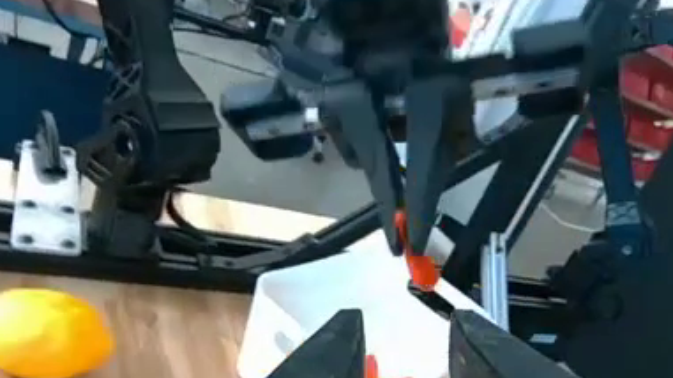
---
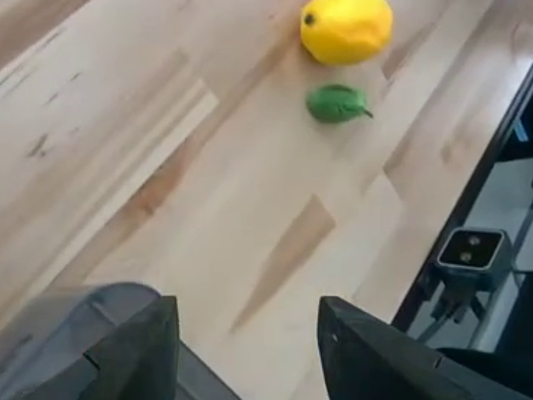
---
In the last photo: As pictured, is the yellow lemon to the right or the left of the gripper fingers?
right

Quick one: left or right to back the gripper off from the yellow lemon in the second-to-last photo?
right

